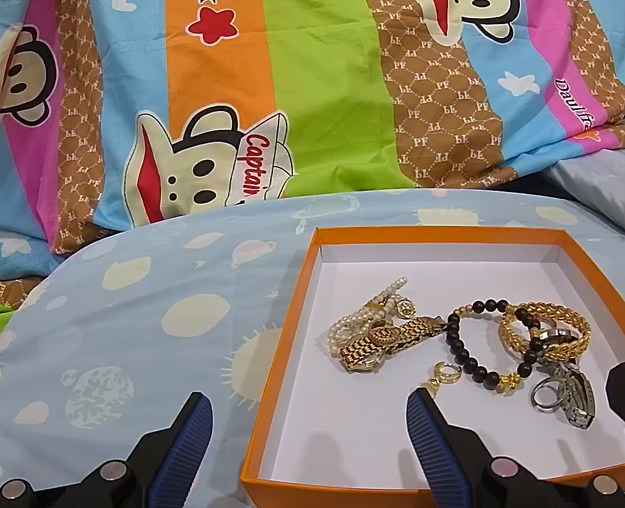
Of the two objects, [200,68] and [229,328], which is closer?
[229,328]

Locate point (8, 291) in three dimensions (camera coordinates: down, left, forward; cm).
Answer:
(3.9, 44.3, 40.6)

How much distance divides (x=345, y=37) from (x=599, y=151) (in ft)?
1.351

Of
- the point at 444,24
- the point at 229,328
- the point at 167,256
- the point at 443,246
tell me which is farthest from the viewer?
the point at 444,24

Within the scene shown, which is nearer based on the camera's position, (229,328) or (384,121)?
(229,328)

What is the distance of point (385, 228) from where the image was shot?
281 mm

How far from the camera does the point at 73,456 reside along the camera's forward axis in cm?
15.1

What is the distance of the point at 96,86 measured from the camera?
1.447ft

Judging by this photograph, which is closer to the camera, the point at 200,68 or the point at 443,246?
the point at 443,246

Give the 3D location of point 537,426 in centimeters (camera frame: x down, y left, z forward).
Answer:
(8.1, -11.2, 14.3)

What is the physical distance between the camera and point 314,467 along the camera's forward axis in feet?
0.476

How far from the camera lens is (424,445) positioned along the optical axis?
92 mm

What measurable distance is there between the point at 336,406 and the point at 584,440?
13.1 centimetres

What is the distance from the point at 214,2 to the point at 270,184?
11.25 inches

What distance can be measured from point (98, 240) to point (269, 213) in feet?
0.762

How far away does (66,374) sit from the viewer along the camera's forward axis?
208 mm

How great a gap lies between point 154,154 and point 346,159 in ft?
0.767

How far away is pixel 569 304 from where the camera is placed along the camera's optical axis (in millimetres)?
218

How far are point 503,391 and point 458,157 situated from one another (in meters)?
0.332

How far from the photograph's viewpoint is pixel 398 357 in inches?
7.87

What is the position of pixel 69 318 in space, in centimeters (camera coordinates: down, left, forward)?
(5.0, 20.9, 26.6)

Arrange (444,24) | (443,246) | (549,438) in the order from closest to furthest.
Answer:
(549,438) < (443,246) < (444,24)

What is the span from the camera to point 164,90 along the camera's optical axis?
0.406 meters
